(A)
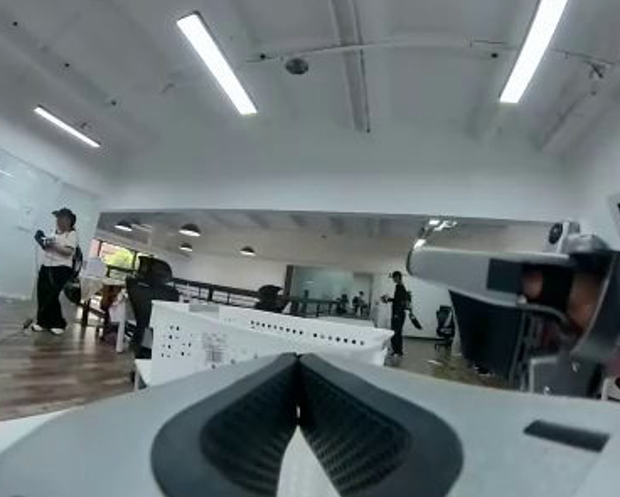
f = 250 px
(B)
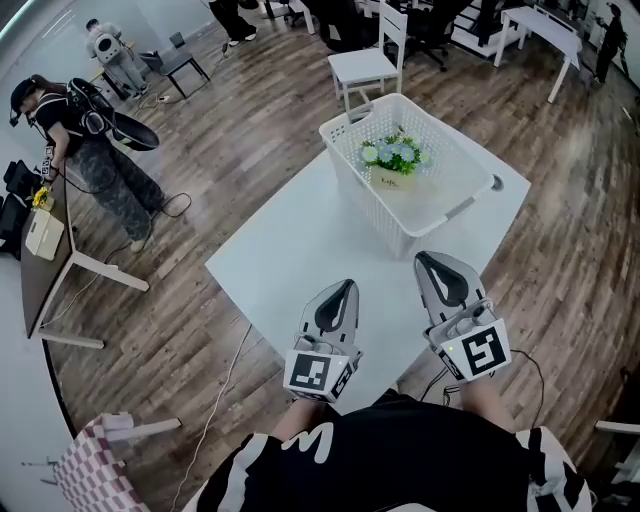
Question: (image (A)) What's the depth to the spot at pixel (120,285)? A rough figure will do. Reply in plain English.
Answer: I'd estimate 3.5 metres.

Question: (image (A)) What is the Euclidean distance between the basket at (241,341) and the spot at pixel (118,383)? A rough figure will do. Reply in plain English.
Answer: Roughly 2.5 metres.

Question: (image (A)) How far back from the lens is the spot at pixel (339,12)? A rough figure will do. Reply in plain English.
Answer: It's roughly 1.8 metres from the lens.

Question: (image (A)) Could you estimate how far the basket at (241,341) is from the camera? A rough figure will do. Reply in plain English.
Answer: About 0.3 metres from the camera.

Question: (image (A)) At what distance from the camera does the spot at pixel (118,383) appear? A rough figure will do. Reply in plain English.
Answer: Maybe 1.8 metres.

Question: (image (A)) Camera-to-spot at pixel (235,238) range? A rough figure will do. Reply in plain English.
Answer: About 5.6 metres.

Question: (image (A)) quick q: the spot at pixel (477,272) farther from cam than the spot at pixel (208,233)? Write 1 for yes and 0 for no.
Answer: 0

